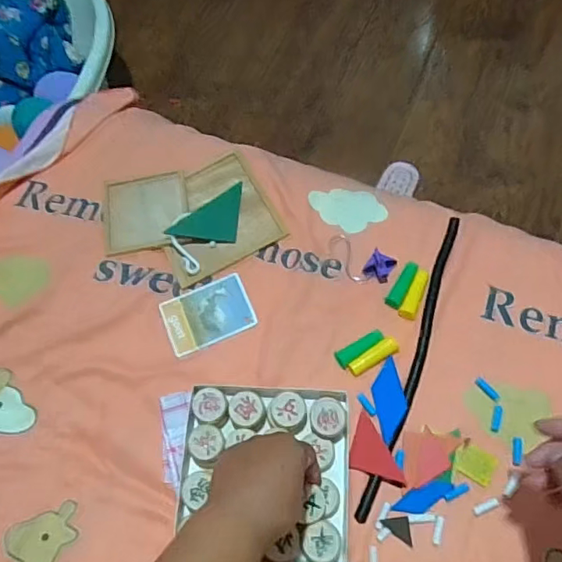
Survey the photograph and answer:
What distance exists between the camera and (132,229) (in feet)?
2.136

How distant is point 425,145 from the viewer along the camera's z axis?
1.245 meters

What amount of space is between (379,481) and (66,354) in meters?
0.370

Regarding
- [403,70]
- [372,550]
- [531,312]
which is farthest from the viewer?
[403,70]

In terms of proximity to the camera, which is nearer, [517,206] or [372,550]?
[372,550]

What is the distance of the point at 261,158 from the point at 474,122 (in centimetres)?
79.9

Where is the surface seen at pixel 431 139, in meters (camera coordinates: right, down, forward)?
(0.361, -0.341, 1.255)

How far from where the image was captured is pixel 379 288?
60.3cm

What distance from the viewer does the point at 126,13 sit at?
1490mm

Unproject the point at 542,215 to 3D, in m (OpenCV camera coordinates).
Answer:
(0.575, -0.145, 1.149)

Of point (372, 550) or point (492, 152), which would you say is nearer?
point (372, 550)

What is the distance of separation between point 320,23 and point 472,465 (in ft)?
4.294

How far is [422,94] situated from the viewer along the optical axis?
132.8 cm

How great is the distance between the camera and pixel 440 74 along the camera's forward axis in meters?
1.354

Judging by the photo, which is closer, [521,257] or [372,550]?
[372,550]

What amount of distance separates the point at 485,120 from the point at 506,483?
3.302ft

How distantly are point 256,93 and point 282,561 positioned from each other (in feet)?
3.830

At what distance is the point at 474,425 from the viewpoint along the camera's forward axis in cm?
53.3

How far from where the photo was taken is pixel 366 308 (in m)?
0.596

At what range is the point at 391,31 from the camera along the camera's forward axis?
1433mm

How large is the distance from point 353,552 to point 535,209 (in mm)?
925

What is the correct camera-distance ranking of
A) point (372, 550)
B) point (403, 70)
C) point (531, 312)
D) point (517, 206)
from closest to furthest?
point (372, 550) < point (531, 312) < point (517, 206) < point (403, 70)

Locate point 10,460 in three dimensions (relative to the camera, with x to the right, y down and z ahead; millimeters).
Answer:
(-284, 188, 548)
